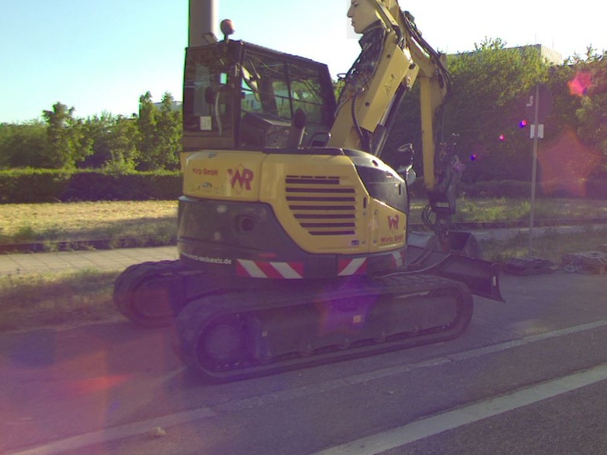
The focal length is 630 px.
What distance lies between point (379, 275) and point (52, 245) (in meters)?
6.94

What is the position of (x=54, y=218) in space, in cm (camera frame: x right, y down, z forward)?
(-505, -21, 1426)

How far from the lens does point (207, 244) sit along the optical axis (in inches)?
221

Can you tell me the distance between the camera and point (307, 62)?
6.09 meters

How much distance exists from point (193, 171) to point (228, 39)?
3.81 feet

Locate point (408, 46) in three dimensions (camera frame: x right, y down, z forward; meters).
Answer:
(1.18, -1.97, 7.00)

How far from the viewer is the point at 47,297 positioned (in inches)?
296

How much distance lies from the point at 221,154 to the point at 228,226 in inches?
23.7

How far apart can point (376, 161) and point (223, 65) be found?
180 centimetres

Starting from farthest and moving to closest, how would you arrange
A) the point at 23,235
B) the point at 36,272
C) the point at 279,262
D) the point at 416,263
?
the point at 23,235
the point at 36,272
the point at 416,263
the point at 279,262

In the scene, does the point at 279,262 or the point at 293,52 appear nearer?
the point at 279,262

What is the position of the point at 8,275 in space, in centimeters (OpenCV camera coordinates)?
(-352, 54, 854)

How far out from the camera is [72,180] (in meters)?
17.9

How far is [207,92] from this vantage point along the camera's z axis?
19.6 ft

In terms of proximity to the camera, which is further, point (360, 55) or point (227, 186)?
point (360, 55)

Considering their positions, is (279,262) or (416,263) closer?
(279,262)

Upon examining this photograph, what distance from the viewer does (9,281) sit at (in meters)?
8.07

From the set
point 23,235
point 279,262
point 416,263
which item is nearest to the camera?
point 279,262

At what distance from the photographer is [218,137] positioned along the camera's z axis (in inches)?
231

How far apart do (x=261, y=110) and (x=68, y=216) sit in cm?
1003

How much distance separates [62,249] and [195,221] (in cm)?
625

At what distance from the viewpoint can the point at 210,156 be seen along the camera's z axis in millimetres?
5656

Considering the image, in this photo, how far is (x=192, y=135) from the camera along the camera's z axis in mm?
6078
